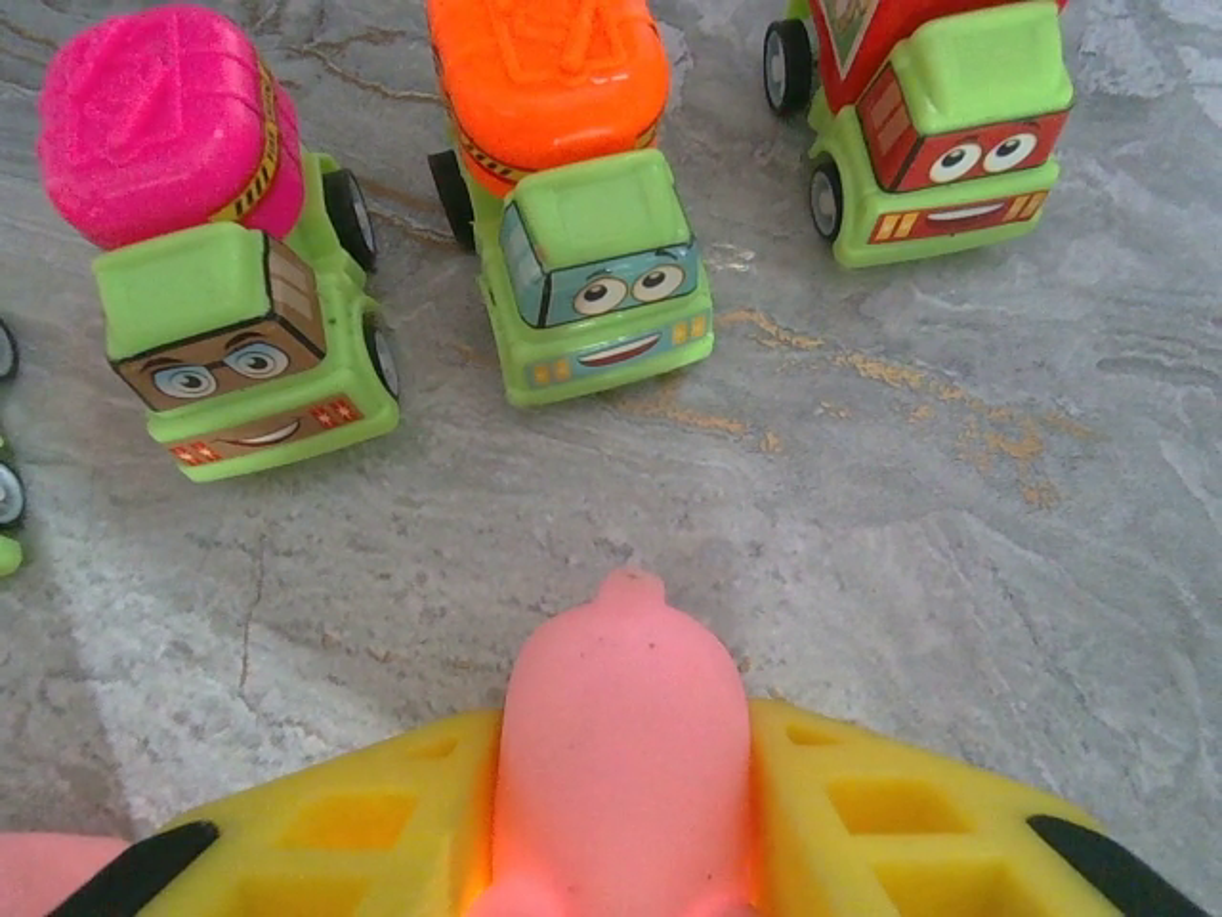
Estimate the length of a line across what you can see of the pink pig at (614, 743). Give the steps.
Real size ~ 2.6 cm
Edges: (501, 738), (749, 749)
Size in pixels = sqrt((749 - 501)**2 + (749 - 738)**2) = 248 px
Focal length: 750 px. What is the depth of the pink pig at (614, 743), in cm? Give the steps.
Distance = focal length * real size / size in pixels = 750 * 2.6 / 248 = 7.9 cm
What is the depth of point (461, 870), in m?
0.066
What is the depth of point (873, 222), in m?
0.099
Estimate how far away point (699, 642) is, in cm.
8.2
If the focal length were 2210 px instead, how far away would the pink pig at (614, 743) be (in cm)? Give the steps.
Distance = focal length * real size / size in pixels = 2210 * 2.6 / 248 = 23.2 cm
